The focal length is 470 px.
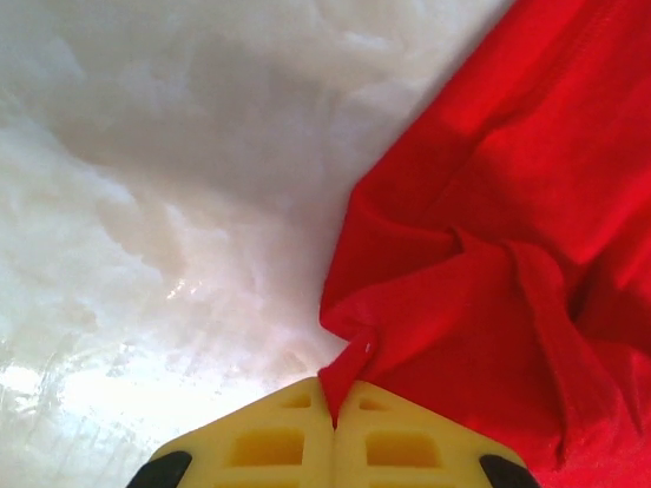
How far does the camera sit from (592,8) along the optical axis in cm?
16.0

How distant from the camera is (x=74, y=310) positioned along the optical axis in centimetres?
13.2

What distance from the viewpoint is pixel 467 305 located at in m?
0.17

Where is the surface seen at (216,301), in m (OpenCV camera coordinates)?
(-0.034, 0.018, 0.145)

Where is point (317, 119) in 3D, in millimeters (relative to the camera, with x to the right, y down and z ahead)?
(-2, -38, 141)

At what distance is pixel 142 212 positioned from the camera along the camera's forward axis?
0.431ft

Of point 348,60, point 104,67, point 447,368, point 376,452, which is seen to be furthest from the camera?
point 447,368

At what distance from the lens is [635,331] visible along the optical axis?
196 millimetres

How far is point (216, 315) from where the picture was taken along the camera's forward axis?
5.76 inches

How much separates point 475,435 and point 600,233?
0.470ft

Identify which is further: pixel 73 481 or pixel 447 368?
pixel 447 368

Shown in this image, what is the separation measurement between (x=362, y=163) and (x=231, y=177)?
0.138 ft

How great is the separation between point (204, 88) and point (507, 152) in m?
0.10

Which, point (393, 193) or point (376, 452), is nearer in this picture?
point (376, 452)

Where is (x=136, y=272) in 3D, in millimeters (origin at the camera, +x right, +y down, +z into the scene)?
(-55, 8, 135)

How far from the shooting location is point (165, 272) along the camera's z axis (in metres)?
0.14

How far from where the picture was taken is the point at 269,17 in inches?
5.07

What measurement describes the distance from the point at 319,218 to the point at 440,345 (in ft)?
0.22

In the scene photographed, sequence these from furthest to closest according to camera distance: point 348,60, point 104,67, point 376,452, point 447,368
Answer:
point 447,368 > point 348,60 > point 104,67 > point 376,452

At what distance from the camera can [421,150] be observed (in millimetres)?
154

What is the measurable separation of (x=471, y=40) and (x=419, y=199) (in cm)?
5.5

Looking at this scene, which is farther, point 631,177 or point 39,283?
point 631,177

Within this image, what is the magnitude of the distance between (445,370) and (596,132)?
0.11 meters
